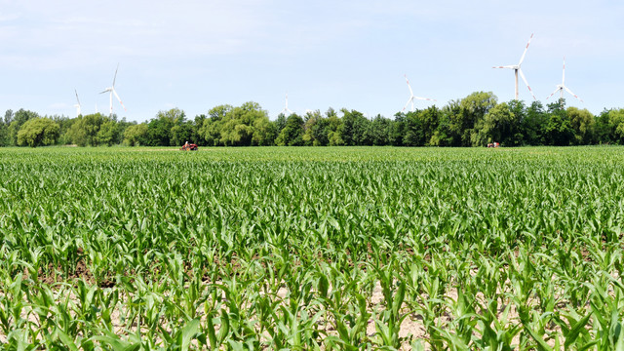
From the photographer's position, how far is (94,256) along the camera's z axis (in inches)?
226

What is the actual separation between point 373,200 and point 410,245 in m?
4.80

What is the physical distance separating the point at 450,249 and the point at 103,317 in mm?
4559

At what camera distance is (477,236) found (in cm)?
682

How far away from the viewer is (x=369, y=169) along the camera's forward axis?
2125 cm

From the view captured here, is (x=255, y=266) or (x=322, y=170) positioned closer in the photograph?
(x=255, y=266)

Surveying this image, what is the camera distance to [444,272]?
5035 mm

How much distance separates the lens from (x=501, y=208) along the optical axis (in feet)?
29.2

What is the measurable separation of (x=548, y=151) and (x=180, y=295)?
61675 millimetres

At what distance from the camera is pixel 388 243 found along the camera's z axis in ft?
21.3

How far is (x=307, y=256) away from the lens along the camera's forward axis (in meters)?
6.22

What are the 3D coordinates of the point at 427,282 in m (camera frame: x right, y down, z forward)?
(1.22, 1.13, 4.70)

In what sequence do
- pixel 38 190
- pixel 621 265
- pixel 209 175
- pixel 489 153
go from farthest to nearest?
pixel 489 153, pixel 209 175, pixel 38 190, pixel 621 265

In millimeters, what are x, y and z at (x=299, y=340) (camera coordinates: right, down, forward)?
(-92, 1252, 3375)

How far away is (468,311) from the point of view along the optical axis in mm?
3775

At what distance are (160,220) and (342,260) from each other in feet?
13.4

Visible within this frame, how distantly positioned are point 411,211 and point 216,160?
28.6m

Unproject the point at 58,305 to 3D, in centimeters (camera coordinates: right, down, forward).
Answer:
(-222, 114, 390)

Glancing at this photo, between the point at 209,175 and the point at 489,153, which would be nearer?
the point at 209,175

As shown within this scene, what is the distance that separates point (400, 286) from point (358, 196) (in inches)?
307

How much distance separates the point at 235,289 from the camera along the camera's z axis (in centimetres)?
431

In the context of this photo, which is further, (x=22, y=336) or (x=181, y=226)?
(x=181, y=226)

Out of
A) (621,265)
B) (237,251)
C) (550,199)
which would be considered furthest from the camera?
(550,199)
